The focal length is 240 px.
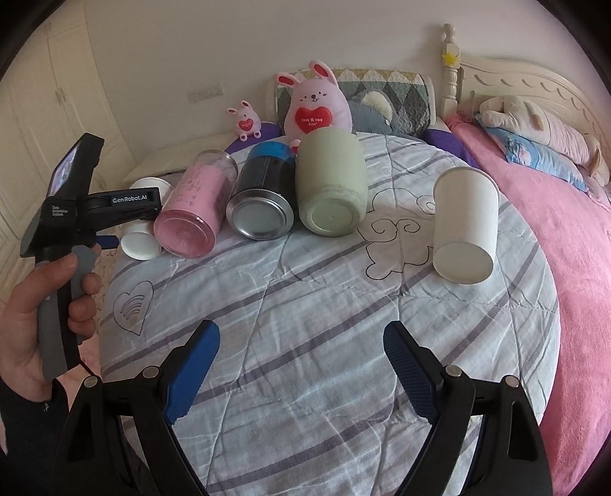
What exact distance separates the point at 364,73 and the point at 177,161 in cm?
104.3

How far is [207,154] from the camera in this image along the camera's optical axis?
25.3 centimetres

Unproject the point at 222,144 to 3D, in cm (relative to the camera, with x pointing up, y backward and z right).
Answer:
(62.5, -109.6, -41.7)

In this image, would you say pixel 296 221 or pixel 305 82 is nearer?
pixel 296 221

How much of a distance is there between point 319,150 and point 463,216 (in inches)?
5.56

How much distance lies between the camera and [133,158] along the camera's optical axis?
1.457 m

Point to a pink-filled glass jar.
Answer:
(197, 205)

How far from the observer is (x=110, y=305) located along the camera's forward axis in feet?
0.658

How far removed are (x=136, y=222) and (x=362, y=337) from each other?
24.2 centimetres

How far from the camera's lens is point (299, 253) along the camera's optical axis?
21.1cm

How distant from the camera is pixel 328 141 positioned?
210mm

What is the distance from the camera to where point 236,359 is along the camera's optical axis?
0.154 m

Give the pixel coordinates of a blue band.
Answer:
(272, 150)

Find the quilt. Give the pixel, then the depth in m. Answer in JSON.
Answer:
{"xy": [305, 313], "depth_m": 0.172}

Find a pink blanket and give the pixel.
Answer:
[553,236]

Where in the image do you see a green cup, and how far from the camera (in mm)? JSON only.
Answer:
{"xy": [330, 186], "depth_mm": 182}

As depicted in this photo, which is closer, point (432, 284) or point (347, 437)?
point (347, 437)

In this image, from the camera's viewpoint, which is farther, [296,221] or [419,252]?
[296,221]

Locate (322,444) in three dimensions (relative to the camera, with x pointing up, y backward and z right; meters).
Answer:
(-0.109, -0.109, 0.013)

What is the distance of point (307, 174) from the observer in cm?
20.1

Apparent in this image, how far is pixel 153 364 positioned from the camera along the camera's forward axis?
0.153m

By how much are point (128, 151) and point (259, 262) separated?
2019 millimetres
